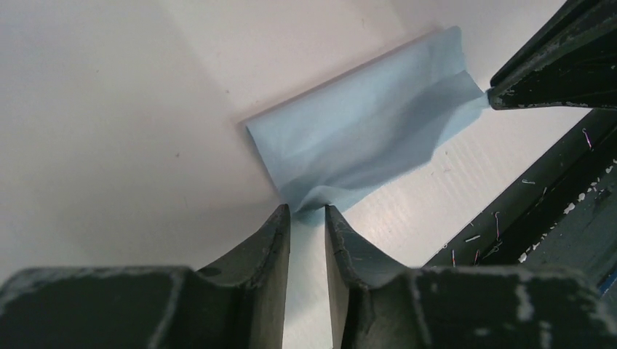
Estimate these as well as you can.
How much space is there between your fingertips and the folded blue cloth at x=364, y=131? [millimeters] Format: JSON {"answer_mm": 55}
